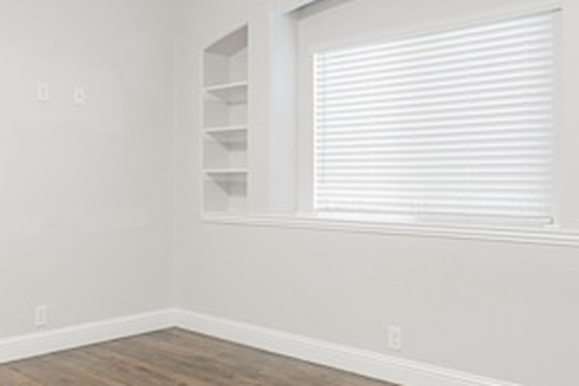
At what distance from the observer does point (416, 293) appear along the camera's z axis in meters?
4.00

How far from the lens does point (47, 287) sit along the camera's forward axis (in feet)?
14.5

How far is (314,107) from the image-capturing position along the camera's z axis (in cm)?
490

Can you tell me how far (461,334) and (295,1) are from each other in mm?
2480

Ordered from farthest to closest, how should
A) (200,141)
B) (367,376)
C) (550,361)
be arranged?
(200,141) > (367,376) > (550,361)

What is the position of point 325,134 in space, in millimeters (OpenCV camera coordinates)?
(248, -439, 4880)

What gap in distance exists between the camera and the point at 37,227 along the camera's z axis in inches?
171

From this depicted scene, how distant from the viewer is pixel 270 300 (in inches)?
187

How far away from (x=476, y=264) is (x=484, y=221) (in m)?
0.41

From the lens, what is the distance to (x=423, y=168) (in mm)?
4387

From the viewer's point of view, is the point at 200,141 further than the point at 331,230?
Yes

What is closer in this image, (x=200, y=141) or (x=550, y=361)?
(x=550, y=361)

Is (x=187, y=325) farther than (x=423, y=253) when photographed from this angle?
Yes

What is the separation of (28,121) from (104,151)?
680mm

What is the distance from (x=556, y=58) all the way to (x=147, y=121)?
9.73ft

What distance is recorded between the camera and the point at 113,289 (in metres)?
4.90

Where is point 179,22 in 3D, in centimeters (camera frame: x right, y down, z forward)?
(-95, -145, 537)

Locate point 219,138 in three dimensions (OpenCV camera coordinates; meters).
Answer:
(-0.60, -0.46, 5.37)

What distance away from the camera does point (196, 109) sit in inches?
206

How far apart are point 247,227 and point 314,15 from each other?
1665 mm

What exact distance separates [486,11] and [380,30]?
2.38 feet

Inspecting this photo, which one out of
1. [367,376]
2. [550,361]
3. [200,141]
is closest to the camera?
[550,361]

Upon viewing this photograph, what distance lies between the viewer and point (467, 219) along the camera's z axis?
13.7 feet
